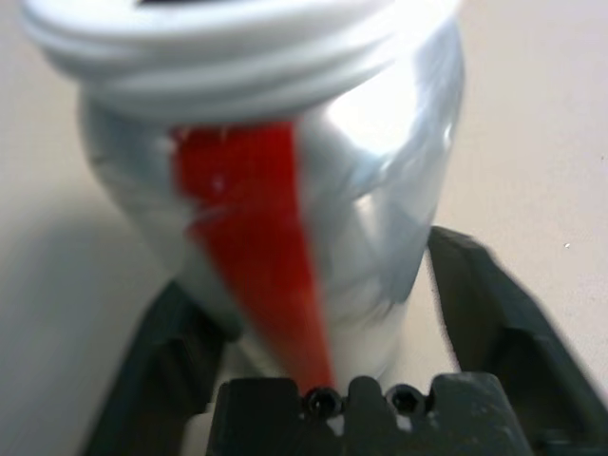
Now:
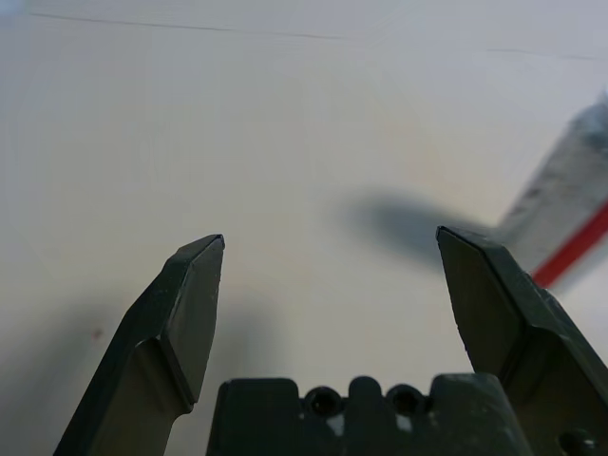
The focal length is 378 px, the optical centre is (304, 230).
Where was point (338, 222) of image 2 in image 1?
[26, 247]
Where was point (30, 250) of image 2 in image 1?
out of view
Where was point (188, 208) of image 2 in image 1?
out of view
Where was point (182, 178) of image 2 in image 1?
out of view
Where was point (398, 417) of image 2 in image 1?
on the gripper
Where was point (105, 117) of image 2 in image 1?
out of view
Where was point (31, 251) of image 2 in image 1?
out of view
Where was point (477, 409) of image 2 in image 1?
on the gripper
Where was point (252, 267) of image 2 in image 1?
out of view
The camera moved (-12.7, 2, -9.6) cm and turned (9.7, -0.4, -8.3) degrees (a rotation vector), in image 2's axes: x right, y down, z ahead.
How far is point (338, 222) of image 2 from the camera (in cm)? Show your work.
In image 1: (26, 247)
Lens distortion: small
With the camera's turn undone = (26, 247) rotated by (-9.7, 0.4, 8.3) degrees = (22, 271)
Shift in x = 22 - 338 = -316 px
Pixels from centre = 22 - 304 = -282 px
Depth = (focal length · move right - pixels from centre · move ahead) / shift = (378 · (-12.7) - (-282) · (-9.6)) / (-316) = (-4800.6 - 2707.2) / (-316) = -7507.8 / (-316) = 23.8 cm
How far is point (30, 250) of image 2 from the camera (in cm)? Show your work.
In image 1: out of view, so can't triangulate
Depth ≈ 19.3 cm
